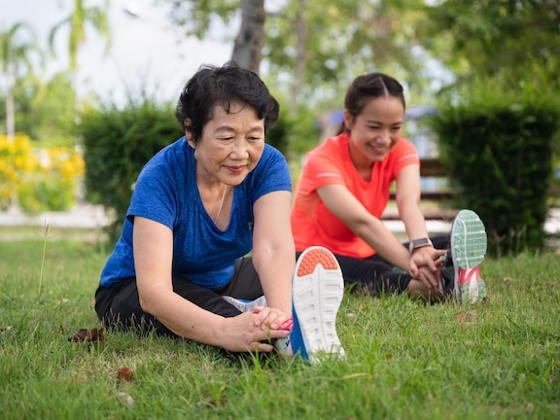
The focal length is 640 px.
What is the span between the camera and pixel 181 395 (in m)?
2.02

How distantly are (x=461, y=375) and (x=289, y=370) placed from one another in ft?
1.81

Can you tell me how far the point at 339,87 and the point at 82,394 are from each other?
715 inches

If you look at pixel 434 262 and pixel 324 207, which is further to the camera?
pixel 324 207

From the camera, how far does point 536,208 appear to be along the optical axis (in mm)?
5576

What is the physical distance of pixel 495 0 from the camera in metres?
7.00

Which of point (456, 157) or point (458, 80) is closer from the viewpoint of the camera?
point (456, 157)

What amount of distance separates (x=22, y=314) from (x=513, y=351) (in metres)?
2.32

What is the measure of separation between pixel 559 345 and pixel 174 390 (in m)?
1.39

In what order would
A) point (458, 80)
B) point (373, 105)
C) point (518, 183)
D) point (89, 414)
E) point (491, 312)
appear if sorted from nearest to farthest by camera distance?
point (89, 414) → point (491, 312) → point (373, 105) → point (518, 183) → point (458, 80)

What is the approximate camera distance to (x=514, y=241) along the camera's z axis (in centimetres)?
565

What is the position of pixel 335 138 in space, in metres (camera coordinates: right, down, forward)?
(0.34, -0.44, 3.93)

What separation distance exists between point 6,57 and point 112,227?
25329 millimetres

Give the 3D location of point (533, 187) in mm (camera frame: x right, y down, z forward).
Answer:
(2225, -201, 5591)

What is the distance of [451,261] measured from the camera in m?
3.60

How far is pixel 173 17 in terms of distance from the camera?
9.27 meters

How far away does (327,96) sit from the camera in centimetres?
2310

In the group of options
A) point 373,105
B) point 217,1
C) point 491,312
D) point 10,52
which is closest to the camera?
point 491,312

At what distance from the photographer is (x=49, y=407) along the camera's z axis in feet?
6.31

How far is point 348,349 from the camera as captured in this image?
2.28 m

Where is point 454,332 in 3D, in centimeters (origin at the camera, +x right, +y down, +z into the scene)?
(70, 49, 255)

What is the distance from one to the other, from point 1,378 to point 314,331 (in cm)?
110

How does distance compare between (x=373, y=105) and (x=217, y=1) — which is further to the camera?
(x=217, y=1)
